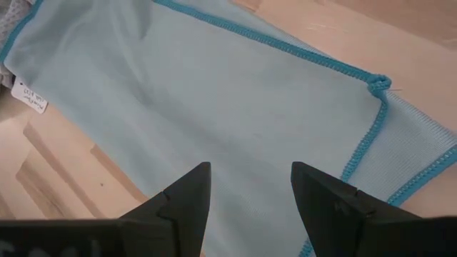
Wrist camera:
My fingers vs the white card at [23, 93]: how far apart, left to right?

It's 25.7 centimetres to the left.

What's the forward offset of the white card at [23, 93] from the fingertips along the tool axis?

About 17.4 centimetres along the axis.

